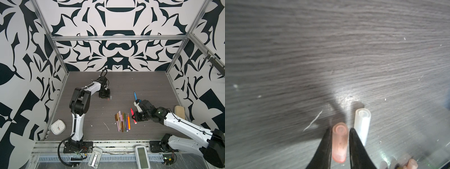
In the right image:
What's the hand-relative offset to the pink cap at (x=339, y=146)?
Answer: Right 0.0 inches / down 0.2 inches / back 0.3 inches
